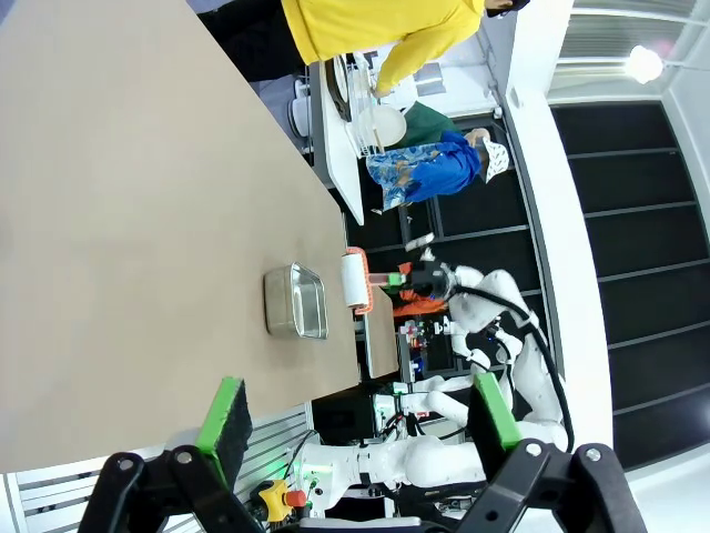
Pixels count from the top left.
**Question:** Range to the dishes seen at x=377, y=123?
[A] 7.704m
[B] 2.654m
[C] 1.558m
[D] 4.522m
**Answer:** [B] 2.654m

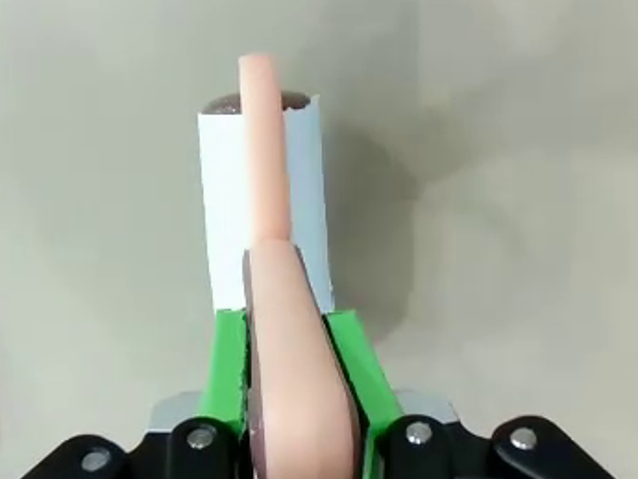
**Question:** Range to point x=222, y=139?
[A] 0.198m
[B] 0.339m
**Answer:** [A] 0.198m

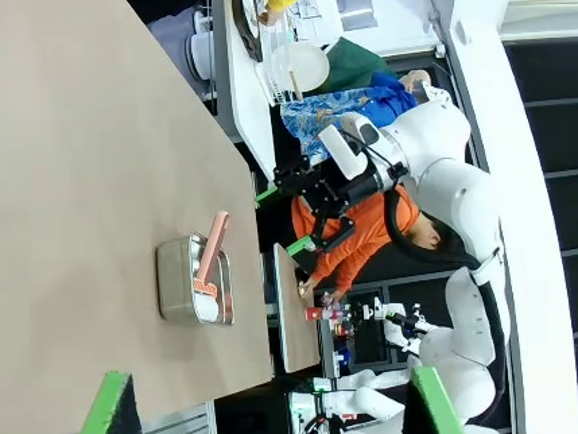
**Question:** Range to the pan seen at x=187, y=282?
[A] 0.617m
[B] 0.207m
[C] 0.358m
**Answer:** [A] 0.617m

